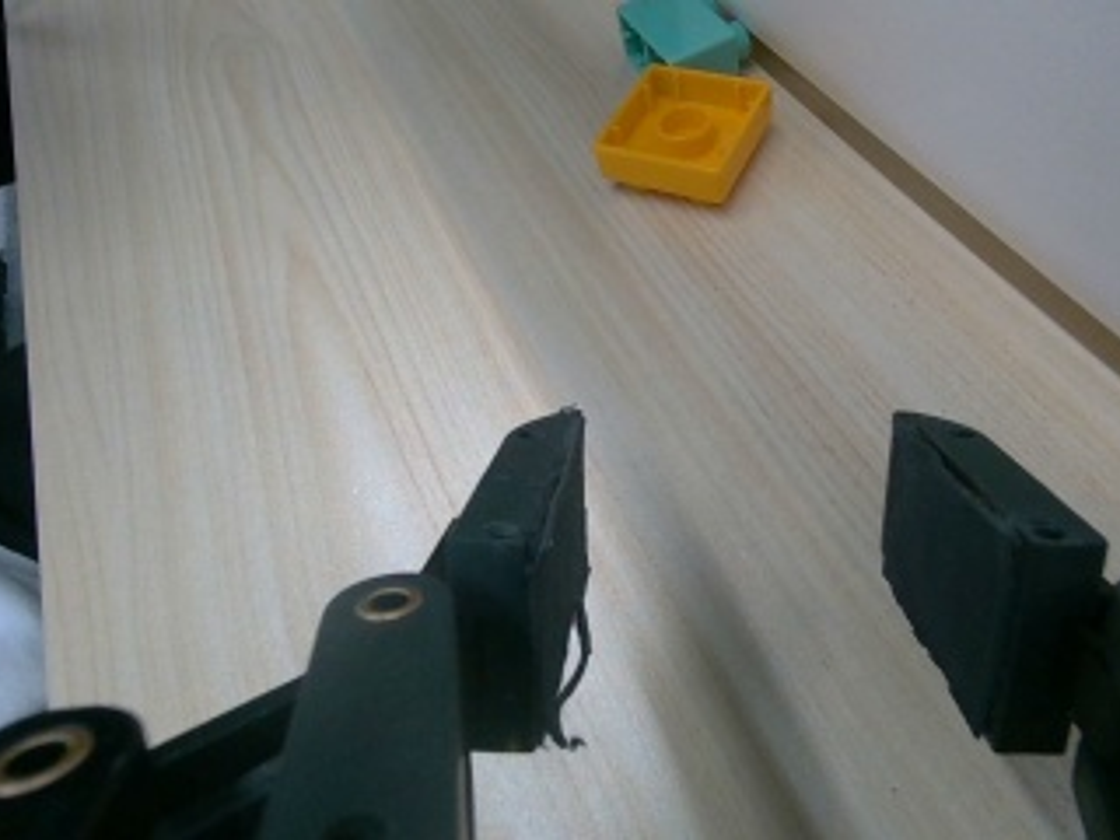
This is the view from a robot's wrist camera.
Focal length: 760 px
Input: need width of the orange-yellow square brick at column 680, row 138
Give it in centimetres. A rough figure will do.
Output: Looks like 3 centimetres.
